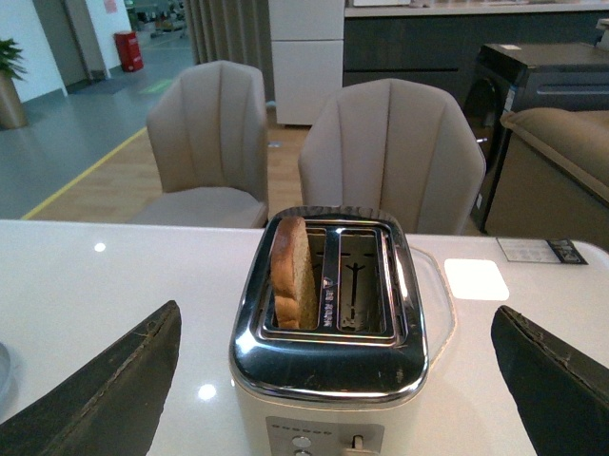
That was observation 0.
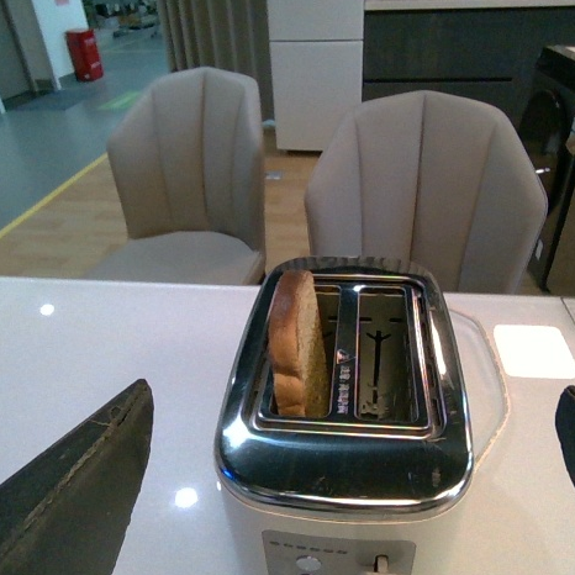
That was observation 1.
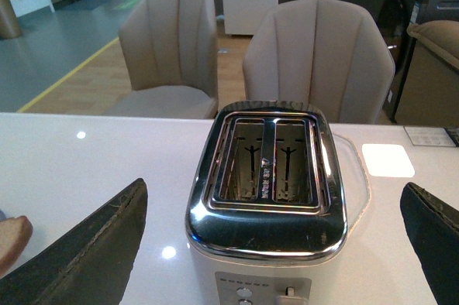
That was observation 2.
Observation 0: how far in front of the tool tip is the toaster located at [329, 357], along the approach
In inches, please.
About 4.6 in.

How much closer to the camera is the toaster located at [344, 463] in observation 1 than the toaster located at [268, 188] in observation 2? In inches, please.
1.6 in.

